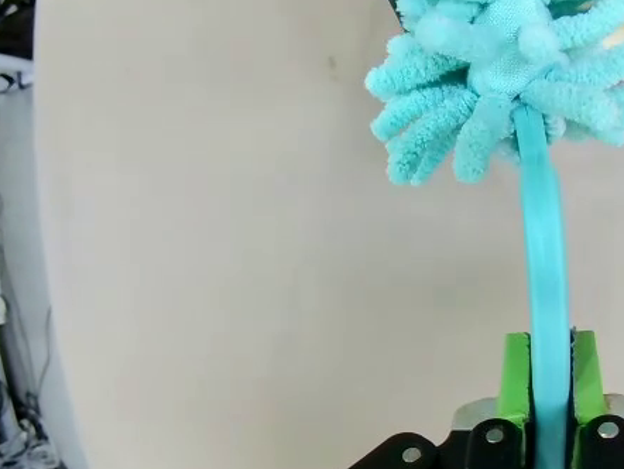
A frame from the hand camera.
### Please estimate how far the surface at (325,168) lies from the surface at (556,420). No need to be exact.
0.27 m.

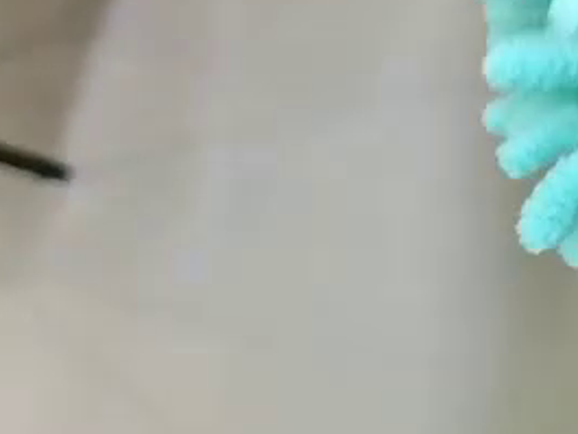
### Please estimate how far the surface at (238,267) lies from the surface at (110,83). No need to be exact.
0.13 m.

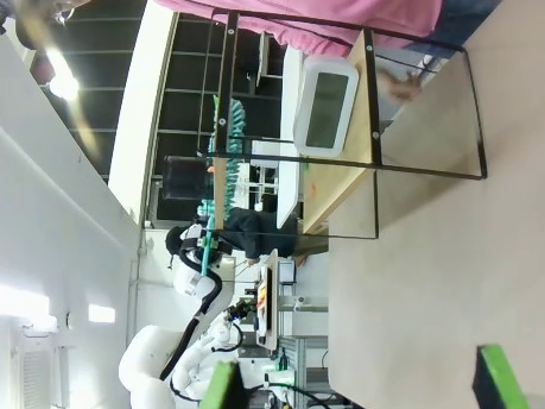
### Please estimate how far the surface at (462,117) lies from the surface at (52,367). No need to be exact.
3.46 m.

